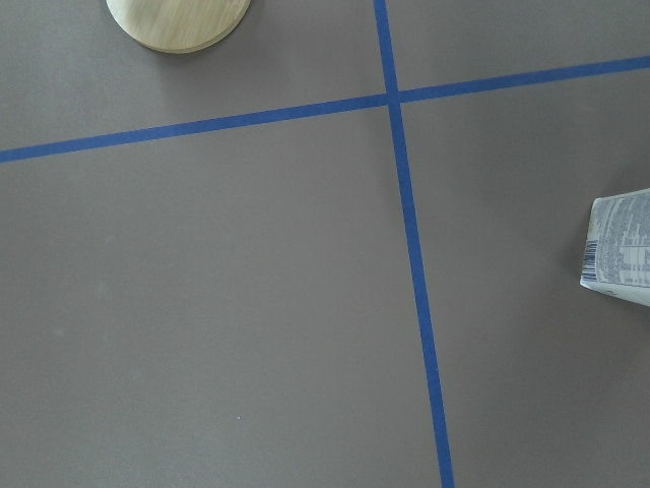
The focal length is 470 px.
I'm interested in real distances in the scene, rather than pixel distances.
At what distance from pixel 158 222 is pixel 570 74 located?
35.8 centimetres

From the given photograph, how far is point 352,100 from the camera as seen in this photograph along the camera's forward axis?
0.390 metres

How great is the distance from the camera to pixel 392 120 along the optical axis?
15.27 inches

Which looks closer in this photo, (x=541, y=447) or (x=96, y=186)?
(x=541, y=447)

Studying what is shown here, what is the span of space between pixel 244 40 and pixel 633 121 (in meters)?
0.324

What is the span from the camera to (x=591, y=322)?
0.374 m

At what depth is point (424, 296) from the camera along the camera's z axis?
381 mm

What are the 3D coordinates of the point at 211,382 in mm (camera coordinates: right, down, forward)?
(-93, 112, 387)

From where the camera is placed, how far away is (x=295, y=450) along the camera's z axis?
1.253ft

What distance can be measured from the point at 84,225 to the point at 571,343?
1.343 ft

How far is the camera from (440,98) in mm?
387

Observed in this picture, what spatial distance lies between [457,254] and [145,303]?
0.851ft

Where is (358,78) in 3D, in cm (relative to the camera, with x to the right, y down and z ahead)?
(2.7, -13.9, 39.1)

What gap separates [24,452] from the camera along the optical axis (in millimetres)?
393

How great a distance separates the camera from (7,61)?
0.407m

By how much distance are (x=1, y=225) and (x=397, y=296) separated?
340 mm

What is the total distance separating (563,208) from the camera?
378 millimetres

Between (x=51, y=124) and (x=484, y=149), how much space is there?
0.365 metres

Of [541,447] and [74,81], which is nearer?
[541,447]

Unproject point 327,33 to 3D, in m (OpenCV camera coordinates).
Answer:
(0.002, -0.178, 0.394)
